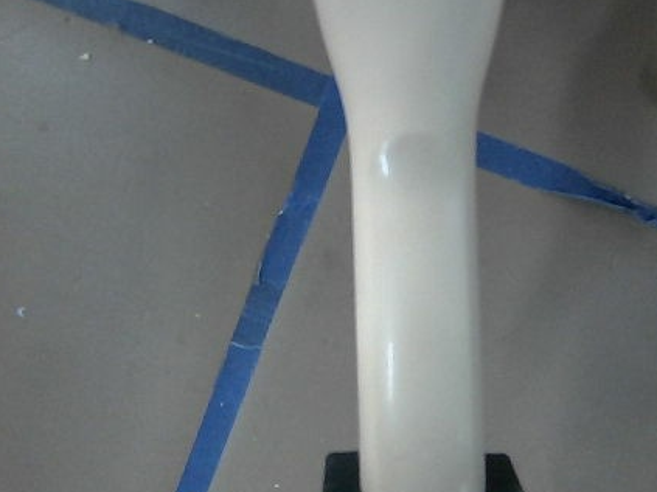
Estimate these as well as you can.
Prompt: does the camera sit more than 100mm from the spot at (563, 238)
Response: Yes.

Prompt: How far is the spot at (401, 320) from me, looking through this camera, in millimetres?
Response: 126

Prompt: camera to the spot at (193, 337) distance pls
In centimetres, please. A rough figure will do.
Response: 23

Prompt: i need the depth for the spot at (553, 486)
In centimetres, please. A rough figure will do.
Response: 23

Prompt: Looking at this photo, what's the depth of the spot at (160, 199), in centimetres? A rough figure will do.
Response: 22

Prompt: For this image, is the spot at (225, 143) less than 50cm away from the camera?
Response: Yes.

